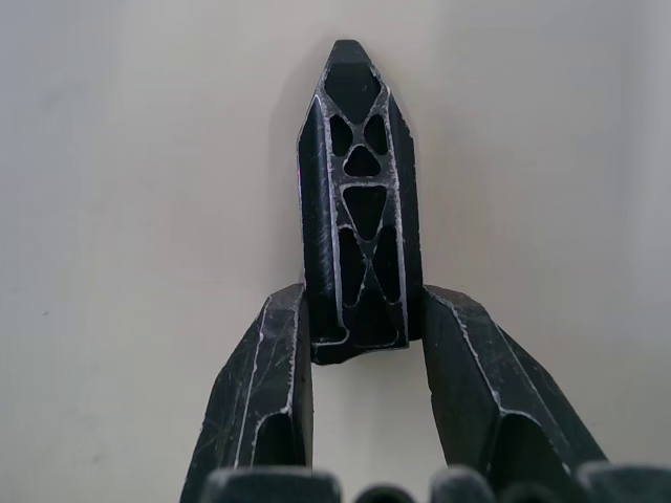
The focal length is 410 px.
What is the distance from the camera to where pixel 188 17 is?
10.1cm

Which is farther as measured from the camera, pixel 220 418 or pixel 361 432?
pixel 361 432

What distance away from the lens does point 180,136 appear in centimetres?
10.3

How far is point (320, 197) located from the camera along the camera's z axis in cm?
8.9

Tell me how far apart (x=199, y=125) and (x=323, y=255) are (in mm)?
48

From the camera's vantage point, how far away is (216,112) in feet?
0.338

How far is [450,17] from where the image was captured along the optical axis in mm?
102

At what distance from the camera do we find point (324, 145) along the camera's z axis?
3.47 inches

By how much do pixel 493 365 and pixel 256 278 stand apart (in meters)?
0.062

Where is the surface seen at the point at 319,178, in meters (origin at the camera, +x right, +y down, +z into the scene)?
(-0.004, -0.015, 0.089)

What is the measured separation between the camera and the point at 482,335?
0.233ft

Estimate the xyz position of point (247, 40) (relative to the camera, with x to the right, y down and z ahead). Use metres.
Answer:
(-0.023, -0.052, 0.102)

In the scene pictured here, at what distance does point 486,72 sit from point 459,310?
6.3 cm

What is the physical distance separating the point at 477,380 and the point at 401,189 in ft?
0.138

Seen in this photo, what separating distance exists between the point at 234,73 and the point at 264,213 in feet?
0.117

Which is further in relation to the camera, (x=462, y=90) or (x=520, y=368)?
(x=462, y=90)

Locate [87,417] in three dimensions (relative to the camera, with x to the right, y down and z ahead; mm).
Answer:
(-67, 45, 109)

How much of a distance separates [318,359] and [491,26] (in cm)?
9.1

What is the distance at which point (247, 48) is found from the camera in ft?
0.335

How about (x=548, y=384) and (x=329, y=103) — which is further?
(x=329, y=103)

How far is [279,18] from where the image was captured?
0.102m
